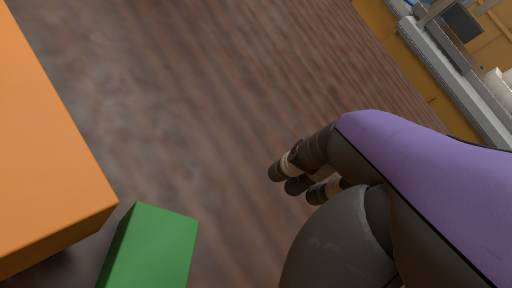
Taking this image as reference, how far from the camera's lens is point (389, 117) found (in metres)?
0.11

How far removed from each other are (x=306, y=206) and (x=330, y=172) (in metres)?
0.28

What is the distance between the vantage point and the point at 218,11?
0.58 metres

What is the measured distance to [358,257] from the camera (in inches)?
2.96

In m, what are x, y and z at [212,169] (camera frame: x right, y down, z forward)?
(-0.057, 0.033, 0.385)

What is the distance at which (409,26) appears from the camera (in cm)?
166.7

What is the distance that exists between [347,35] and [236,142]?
692 mm

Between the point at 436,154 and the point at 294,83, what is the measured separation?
554mm

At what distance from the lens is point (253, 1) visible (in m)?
0.68

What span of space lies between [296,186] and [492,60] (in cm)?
619.0

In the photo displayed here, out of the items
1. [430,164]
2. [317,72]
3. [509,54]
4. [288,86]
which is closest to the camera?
[430,164]

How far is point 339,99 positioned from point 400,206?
2.142 feet

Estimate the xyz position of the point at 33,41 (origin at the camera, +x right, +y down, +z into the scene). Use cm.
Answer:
(-24.9, -11.5, 33.0)

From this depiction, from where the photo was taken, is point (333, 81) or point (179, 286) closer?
point (179, 286)

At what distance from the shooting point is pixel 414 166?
7.2 cm

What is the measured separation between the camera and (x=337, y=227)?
0.260 ft

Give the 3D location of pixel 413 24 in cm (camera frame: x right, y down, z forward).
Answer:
(89.1, -67.6, 166.8)

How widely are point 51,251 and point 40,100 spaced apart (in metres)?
0.10

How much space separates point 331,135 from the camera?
12.3 centimetres

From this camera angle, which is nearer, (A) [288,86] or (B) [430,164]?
(B) [430,164]

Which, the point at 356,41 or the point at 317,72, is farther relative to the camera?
the point at 356,41

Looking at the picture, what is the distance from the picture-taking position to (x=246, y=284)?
1.095 ft

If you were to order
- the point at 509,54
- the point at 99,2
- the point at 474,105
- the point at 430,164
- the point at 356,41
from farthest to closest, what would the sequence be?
the point at 509,54 → the point at 474,105 → the point at 356,41 → the point at 99,2 → the point at 430,164
